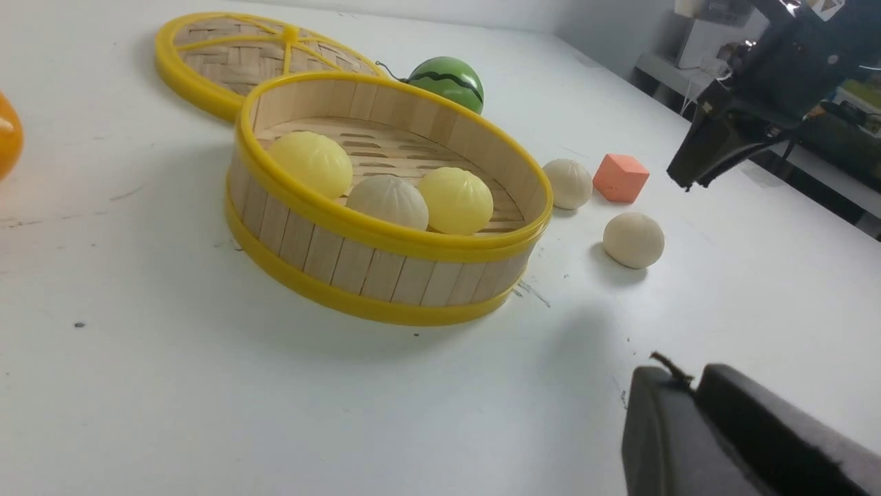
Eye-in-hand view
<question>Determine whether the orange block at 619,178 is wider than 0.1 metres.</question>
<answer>no</answer>
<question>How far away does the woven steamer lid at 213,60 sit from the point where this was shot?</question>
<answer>0.530 metres</answer>
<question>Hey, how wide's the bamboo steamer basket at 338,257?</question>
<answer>0.194 metres</answer>
